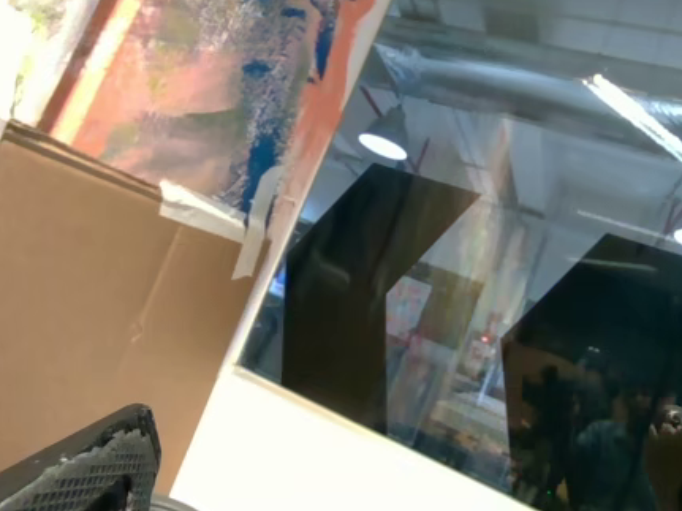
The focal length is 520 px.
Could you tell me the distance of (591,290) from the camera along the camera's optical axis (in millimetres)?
722

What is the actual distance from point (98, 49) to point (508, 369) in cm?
66.0

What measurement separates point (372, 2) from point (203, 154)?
1.489 feet

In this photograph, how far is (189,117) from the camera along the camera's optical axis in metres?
0.668

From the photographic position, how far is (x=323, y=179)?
91.7cm

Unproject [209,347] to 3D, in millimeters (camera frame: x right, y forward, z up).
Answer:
(-204, 843, -145)

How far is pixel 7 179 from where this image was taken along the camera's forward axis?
0.509 m

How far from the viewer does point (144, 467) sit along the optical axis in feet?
0.319

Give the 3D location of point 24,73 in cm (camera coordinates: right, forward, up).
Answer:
(-28.5, 49.8, 16.6)

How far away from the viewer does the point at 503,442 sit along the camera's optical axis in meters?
0.741

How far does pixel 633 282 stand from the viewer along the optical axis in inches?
27.61

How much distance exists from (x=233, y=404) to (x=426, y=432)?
1.068ft

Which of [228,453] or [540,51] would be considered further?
[228,453]

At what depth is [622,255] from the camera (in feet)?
2.335

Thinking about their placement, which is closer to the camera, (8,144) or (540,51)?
(8,144)

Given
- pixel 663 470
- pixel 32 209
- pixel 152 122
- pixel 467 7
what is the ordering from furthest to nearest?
pixel 467 7 > pixel 152 122 > pixel 32 209 > pixel 663 470

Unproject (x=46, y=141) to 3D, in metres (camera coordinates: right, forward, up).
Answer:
(-0.282, 0.528, 0.110)

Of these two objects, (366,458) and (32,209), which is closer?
(32,209)

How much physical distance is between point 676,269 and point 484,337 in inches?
11.50

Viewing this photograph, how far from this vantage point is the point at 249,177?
79.5 centimetres

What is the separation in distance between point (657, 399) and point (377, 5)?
79.9 cm

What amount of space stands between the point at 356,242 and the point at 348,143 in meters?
0.179

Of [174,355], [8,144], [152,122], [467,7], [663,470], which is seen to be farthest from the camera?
[467,7]
